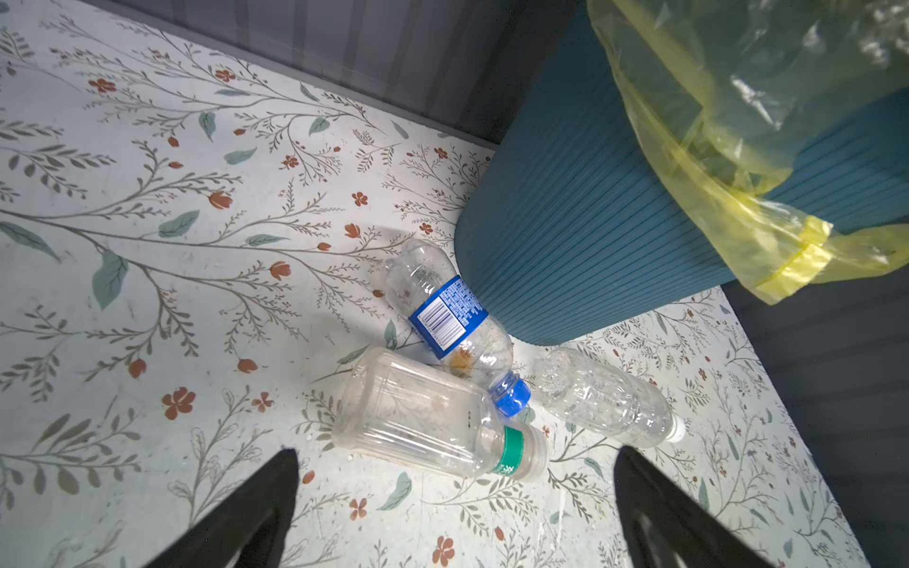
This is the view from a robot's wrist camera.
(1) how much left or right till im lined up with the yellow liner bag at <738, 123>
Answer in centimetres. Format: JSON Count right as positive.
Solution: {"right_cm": 10.7}
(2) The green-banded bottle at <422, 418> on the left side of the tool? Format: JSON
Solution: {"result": true}
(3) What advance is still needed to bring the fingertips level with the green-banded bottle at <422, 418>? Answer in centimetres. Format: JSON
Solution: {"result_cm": 8.1}
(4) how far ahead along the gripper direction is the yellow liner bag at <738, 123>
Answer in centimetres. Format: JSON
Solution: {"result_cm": 6.8}
